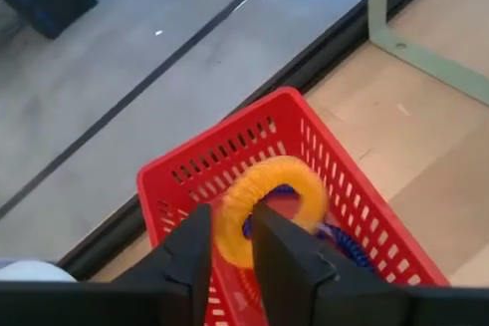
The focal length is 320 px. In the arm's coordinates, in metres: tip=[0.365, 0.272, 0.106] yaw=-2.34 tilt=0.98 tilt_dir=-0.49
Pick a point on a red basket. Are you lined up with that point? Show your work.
Red basket: pixel (278, 128)
Going straight down, the gripper lands at: (283, 284)
Error right in the picture ≈ 0.014 m
Error up in the picture ≈ 0.086 m
Picture right, in the arm's axes = (cos(yaw), sin(yaw)) = (cos(-2.34), sin(-2.34)) = (-0.696, -0.718)
Picture up, in the arm's axes = (-sin(yaw), cos(yaw)) = (0.718, -0.696)
Move = error right * picture right + error up * picture up = 0.014 * (-0.696, -0.718) + 0.086 * (0.718, -0.696) = (0.052, -0.070) m
Goal = tip + move = (0.365, 0.272) + (0.052, -0.070) = (0.417, 0.202) m
Length of the move = sqrt(0.052^2 + (-0.070)^2) = 0.087 m
Lined up (within 0.02 m)? 0.087 >= 0.02, so no
